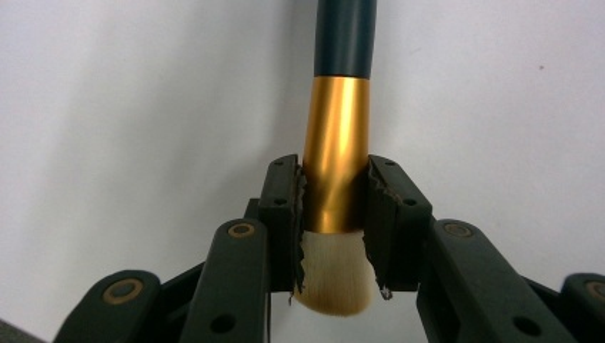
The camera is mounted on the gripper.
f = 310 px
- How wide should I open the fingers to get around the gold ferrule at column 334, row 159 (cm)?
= 1.9
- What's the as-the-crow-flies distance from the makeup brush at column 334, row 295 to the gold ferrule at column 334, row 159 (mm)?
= 42
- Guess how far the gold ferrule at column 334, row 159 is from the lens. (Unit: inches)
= 3.7
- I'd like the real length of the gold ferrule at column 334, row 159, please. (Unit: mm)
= 46
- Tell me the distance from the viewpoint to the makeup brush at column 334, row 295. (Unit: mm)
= 95
